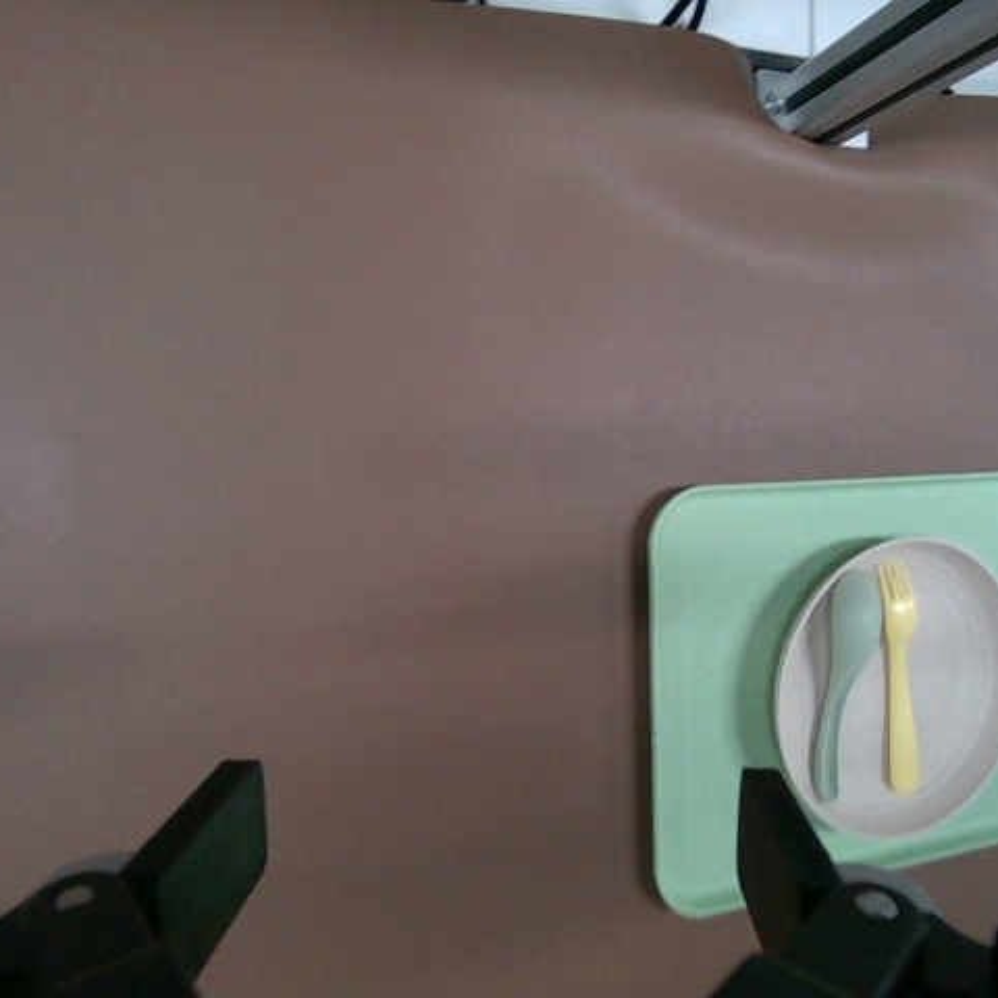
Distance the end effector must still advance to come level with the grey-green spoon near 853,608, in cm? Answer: 33.8 centimeters
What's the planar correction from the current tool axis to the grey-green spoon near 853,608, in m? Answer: right by 0.198 meters; down by 0.030 meters
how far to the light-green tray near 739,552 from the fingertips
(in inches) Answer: 14.0 inches
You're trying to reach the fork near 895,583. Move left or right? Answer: right
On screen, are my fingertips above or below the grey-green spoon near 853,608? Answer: below
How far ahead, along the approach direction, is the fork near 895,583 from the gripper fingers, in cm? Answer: 35.0 centimeters
